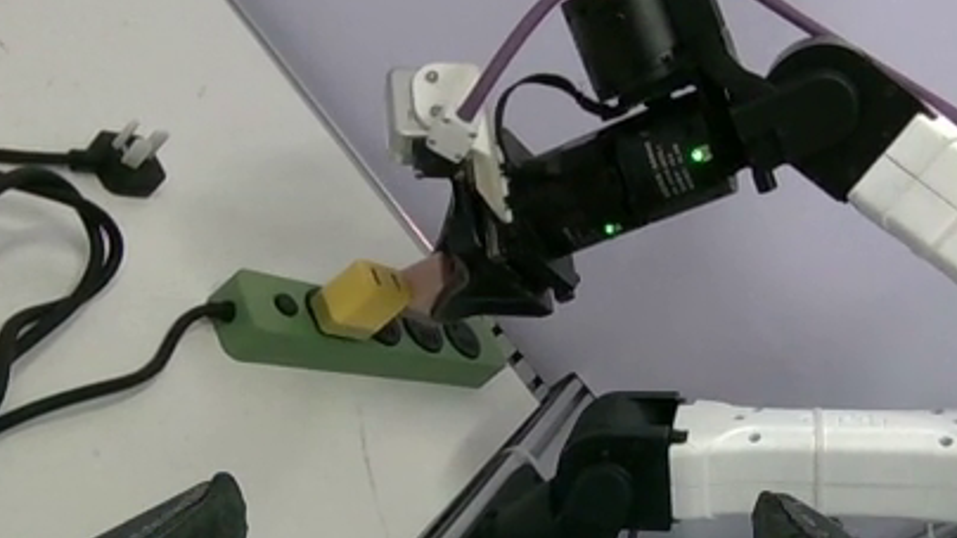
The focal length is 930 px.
Query: Looking at this photo, what's the depth of the green socket block?
[A] 0.250 m [B] 0.119 m [C] 0.525 m
Result: C
Query: Tell me whether the jaws would still fall short of the yellow plug once pushed 0.2 m along their axis.
[A] No [B] Yes
Result: B
Query: Does the green socket block lie on the left-hand or right-hand side of the gripper?
[A] left [B] right
Result: A
Query: How far apart sideways are the gripper tips and the yellow plug, and in what direction?
[A] 0.096 m right [B] 0.096 m left
Result: B
